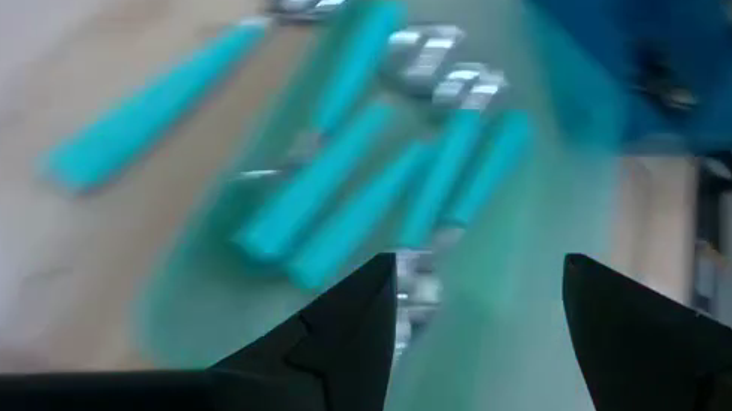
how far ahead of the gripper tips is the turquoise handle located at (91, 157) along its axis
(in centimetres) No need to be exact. approximately 8 centimetres
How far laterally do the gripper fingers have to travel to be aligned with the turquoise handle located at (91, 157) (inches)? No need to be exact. left: 6 inches
